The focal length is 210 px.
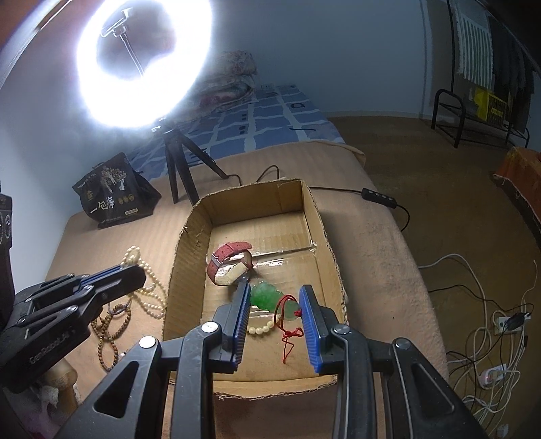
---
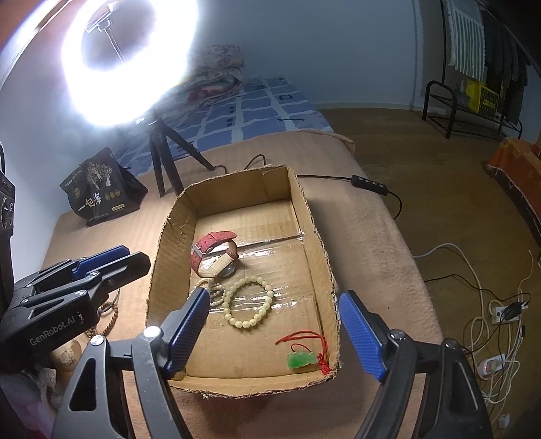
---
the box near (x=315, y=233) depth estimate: 20.2 cm
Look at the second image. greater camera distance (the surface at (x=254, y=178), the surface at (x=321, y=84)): The surface at (x=321, y=84)
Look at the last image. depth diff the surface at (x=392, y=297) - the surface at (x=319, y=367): 4.2 cm
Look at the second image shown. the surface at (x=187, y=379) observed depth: 16.6 cm
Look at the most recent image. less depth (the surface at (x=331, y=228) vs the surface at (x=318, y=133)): The surface at (x=331, y=228)
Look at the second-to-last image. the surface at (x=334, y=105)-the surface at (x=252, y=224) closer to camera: The surface at (x=252, y=224)
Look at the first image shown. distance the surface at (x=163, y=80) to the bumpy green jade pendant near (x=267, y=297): 32.1 cm
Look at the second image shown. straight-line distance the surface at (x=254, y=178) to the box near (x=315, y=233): 13.7 cm
